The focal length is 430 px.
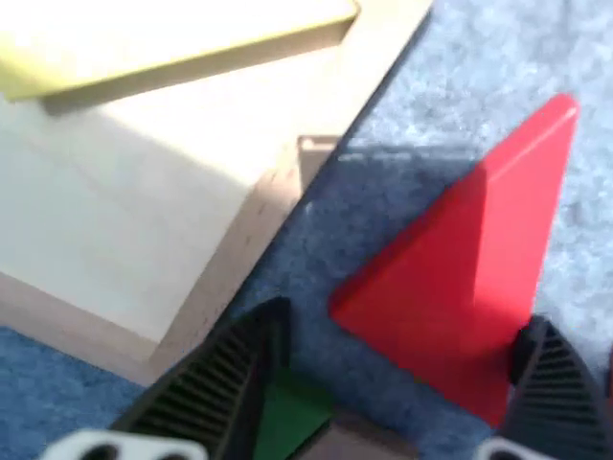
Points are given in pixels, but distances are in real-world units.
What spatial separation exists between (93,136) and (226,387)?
62mm

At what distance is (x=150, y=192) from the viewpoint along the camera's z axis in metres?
0.101

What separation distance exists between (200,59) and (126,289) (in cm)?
6.4

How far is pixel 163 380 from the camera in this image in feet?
0.289

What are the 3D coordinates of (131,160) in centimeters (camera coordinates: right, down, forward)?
(-4.2, -1.6, 9.7)

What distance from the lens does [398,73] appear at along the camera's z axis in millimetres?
87

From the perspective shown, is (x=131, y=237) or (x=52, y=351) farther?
(x=52, y=351)

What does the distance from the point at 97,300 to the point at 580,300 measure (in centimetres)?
12.7

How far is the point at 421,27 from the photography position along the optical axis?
8.3 cm

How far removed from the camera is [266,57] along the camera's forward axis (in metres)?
0.085

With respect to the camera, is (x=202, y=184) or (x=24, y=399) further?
(x=24, y=399)

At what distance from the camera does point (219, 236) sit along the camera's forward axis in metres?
0.104

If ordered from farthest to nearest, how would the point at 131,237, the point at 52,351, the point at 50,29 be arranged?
1. the point at 52,351
2. the point at 131,237
3. the point at 50,29

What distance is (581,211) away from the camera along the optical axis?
99 mm

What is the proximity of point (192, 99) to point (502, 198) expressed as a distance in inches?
2.68

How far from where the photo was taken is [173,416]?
81 millimetres

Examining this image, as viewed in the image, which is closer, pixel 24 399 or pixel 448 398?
pixel 448 398

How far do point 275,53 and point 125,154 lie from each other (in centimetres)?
4.1

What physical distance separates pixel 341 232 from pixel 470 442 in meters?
0.088

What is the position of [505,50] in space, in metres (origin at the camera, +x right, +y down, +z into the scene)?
(0.036, -0.035, 0.084)

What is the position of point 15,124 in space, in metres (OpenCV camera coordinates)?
(-0.066, -0.023, 0.095)

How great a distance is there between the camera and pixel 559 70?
0.085 m

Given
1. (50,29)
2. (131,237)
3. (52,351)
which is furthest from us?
(52,351)
